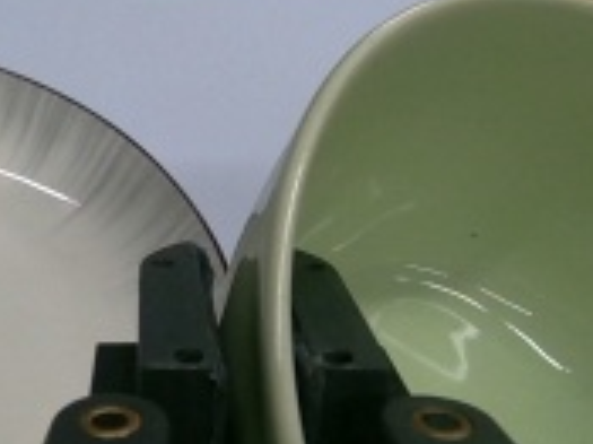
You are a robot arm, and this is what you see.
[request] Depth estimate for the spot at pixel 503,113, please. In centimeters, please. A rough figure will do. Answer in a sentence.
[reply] From the lens, the spot at pixel 503,113 is about 13 centimeters away.
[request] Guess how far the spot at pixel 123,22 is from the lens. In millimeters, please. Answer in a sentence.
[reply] The camera is separated from the spot at pixel 123,22 by 306 millimeters.
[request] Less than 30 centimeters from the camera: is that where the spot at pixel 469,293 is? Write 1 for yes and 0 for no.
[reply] 1
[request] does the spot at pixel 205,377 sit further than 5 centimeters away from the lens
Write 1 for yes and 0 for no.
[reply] 1
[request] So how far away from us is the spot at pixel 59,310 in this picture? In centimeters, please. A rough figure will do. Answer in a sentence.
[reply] From where the picture was taken, the spot at pixel 59,310 is about 19 centimeters away.
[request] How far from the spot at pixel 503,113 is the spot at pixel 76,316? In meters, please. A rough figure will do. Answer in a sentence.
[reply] The spot at pixel 76,316 and the spot at pixel 503,113 are 0.12 meters apart.
